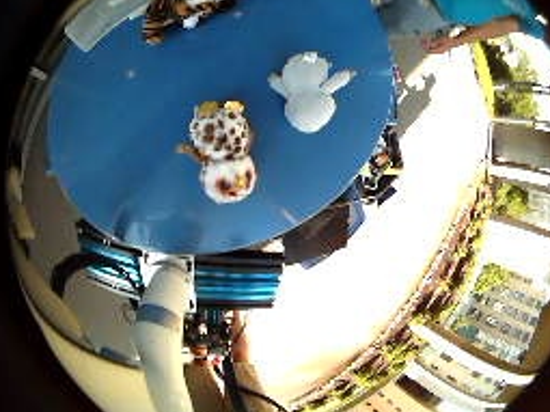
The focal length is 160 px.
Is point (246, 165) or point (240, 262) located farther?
point (240, 262)

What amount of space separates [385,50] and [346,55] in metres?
0.207

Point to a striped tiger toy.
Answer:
(182,11)

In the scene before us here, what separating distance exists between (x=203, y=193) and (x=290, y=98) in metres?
0.232

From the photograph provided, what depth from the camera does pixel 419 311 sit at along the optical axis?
2694mm

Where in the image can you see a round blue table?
[113, 152]

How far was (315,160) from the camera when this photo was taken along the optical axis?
1.098 ft

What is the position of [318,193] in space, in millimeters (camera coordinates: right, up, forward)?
(97, 28, 358)

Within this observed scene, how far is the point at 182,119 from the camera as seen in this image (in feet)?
0.793

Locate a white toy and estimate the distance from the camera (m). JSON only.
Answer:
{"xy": [311, 93], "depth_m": 0.223}

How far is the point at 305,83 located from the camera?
216 mm

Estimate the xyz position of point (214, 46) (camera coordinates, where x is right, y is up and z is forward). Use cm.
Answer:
(-12.9, 29.2, 21.0)

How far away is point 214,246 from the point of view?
32.6 cm

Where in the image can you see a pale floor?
(406,227)

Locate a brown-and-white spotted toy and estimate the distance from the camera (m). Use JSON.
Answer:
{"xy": [223, 154], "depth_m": 0.214}

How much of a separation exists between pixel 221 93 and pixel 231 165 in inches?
5.92

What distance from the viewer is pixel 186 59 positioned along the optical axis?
0.674 ft

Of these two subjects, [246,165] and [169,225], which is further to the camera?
[169,225]

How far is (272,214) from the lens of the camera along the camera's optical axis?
34.3cm

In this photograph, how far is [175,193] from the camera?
0.276m

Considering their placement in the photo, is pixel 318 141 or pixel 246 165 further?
pixel 318 141

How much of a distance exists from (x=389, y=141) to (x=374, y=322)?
302.3 centimetres
